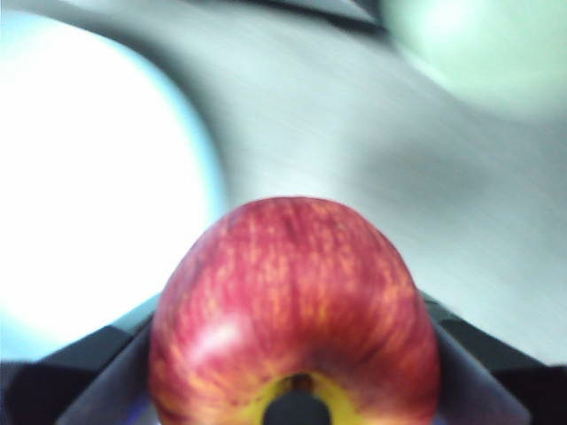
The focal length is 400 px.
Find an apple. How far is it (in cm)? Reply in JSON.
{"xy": [292, 310], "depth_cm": 7.4}
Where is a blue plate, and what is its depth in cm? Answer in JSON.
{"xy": [89, 177], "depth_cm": 24.2}
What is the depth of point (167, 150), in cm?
23.2
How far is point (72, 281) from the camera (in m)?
0.249
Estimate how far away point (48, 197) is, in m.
0.250
